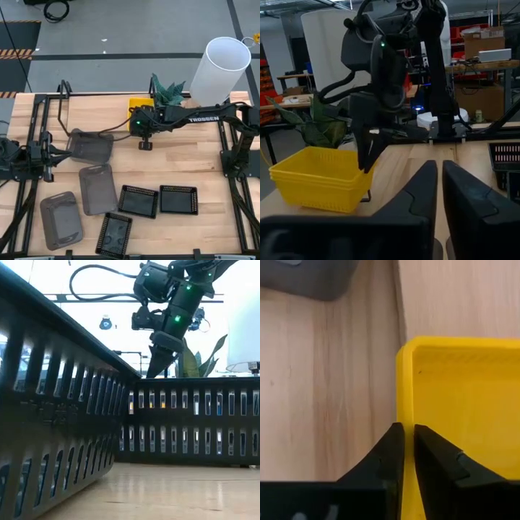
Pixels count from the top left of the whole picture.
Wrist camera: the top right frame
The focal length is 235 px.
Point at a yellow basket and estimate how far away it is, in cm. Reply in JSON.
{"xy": [322, 177], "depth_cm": 37.9}
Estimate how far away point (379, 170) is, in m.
0.642
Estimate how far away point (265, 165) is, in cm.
291.1
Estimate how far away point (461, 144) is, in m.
0.783
